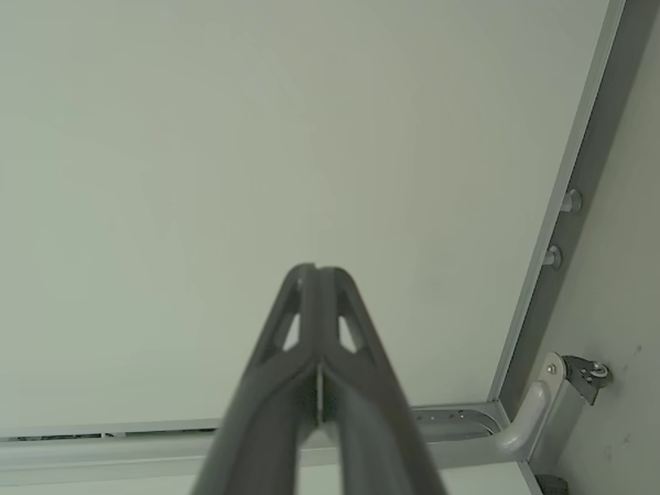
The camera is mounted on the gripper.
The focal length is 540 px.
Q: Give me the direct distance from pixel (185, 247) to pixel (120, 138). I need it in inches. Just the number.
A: 6.8
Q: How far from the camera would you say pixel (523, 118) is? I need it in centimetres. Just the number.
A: 69.8
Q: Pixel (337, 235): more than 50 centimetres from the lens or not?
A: yes
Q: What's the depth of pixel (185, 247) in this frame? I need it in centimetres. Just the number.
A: 73.2
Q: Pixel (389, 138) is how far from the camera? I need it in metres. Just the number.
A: 0.690
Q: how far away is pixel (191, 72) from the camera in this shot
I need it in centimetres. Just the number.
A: 61.1
